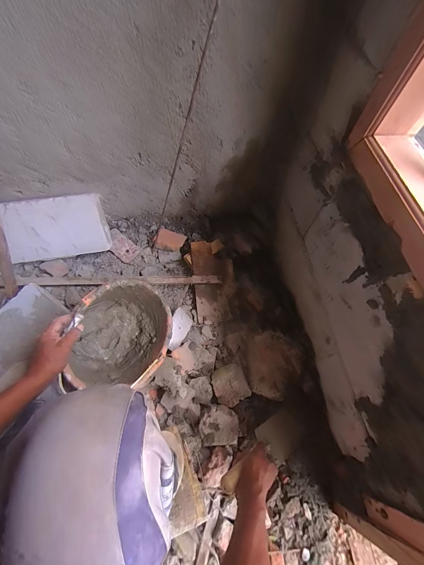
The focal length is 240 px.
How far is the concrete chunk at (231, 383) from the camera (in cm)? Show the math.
Edges: (221, 366), (237, 404)
Physical span ≈ 11.9 cm
Span in pixels = √((237 - 221)² + (404 - 366)²) = 41 px
Distance from the camera = focal length · physical span / span in pixels = 240 · 11.9 / 41 = 69.7 cm
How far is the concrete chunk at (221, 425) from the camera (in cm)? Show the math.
Edges: (218, 404), (218, 446)
Physical span ≈ 11.3 cm
Span in pixels = 446 - 404 = 42 px
Distance from the camera = focal length · physical span / span in pixels = 240 · 11.3 / 42 = 64.6 cm
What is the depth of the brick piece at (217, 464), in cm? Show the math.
Edges: (226, 447), (204, 487)
Physical span ≈ 12.1 cm
Span in pixels = √((226 - 204)² + (487 - 447)²) = 46 px
Distance from the camera = focal length · physical span / span in pixels = 240 · 12.1 / 46 = 63.1 cm
